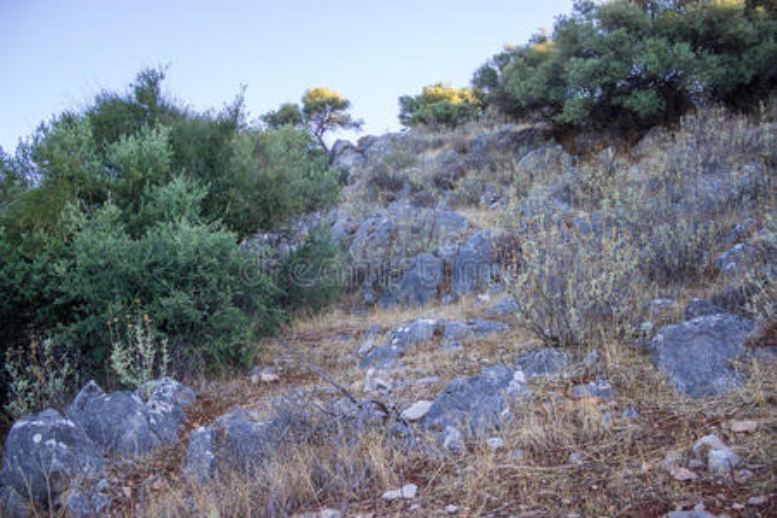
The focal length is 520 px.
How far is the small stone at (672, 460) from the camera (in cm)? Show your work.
Edges: (671, 449), (671, 474)
True size: about 12.0 cm
Apparent size = 474 - 449 = 25 px
Distance = focal length * true size / apparent size = 520 * 12.0 / 25 = 249.6 cm
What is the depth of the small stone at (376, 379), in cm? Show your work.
Edges: (364, 383), (390, 383)
True size: about 20.3 cm
Apparent size = 390 - 364 = 26 px
Distance = focal length * true size / apparent size = 520 * 20.3 / 26 = 406.0 cm
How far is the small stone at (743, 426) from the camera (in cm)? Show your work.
Edges: (729, 426), (758, 426)
True size: about 14.8 cm
Apparent size = 758 - 729 = 29 px
Distance = focal length * true size / apparent size = 520 * 14.8 / 29 = 265.4 cm
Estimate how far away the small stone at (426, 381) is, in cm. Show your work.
Edges: (415, 382), (440, 378)
True size: about 20.0 cm
Apparent size = sqrt((440 - 415)^2 + (382 - 378)^2) = 25 px
Distance = focal length * true size / apparent size = 520 * 20.0 / 25 = 416.0 cm
